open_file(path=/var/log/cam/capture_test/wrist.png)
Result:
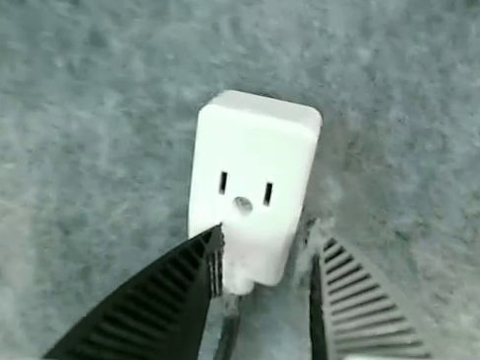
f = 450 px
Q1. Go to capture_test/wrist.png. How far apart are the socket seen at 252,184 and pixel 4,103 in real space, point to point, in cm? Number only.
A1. 8.0

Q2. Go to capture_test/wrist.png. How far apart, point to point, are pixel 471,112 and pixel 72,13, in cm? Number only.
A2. 11.0

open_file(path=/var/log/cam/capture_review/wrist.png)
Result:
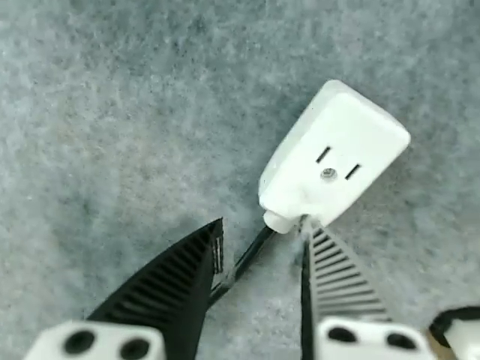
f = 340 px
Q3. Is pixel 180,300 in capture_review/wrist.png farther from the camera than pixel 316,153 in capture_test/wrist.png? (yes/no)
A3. No

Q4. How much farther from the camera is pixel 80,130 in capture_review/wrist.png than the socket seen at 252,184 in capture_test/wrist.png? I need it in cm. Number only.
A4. 2.2

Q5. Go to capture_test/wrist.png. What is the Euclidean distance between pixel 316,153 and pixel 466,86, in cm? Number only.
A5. 4.2

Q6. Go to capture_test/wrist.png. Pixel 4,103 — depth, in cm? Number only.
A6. 13.5

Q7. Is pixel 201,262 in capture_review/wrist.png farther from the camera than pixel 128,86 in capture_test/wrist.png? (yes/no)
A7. No

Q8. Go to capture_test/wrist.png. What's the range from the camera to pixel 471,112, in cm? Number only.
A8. 11.6

